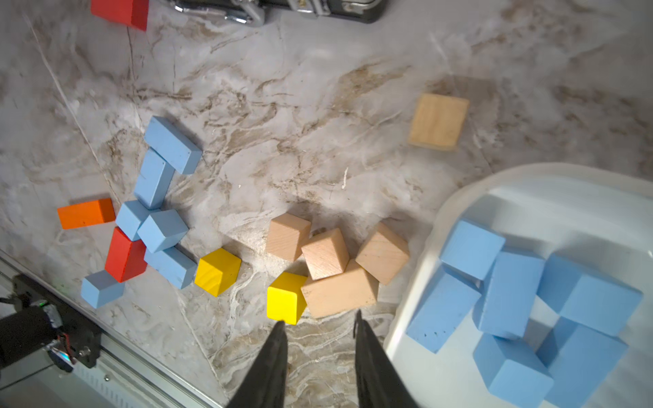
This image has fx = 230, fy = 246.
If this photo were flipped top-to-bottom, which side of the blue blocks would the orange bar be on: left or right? Left
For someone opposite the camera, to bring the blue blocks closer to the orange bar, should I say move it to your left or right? Right
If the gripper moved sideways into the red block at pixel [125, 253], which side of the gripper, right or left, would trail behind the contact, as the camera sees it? Right
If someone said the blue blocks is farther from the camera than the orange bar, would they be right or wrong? Wrong
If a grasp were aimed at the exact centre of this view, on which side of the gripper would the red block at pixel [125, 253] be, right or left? Left
